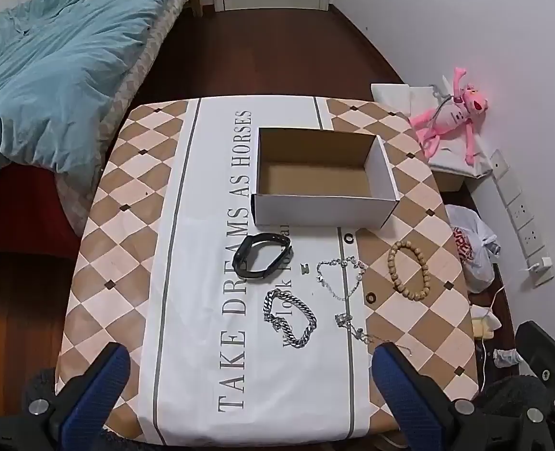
How much distance separates the camera from the spot at (166, 377)? Tell me briefly.

The spot at (166, 377) lies at roughly 28.8 cm from the camera.

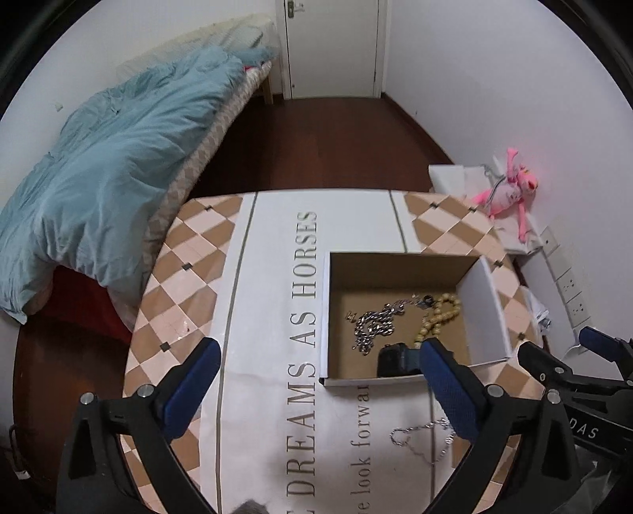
How much distance separates the camera from the spot at (228, 69)? Tell me briefly.

The spot at (228, 69) lies at roughly 74.6 cm from the camera.

